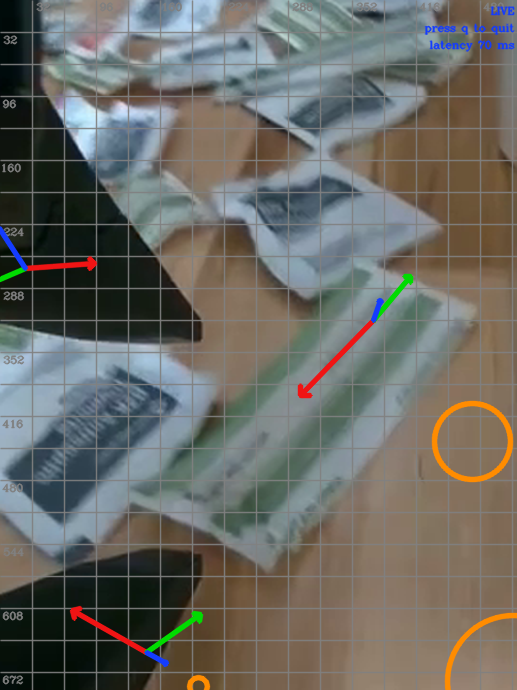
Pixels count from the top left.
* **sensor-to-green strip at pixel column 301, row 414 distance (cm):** 13.6
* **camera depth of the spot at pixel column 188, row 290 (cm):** 17.3
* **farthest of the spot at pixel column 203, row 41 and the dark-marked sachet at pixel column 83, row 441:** spot at pixel column 203, row 41
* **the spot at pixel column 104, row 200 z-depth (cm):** 7.2
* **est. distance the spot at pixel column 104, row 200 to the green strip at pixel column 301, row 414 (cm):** 7.6
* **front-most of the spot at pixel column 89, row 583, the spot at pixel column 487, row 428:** spot at pixel column 89, row 583
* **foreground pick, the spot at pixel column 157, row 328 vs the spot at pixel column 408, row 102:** spot at pixel column 157, row 328
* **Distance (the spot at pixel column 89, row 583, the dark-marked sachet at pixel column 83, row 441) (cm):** 5.1
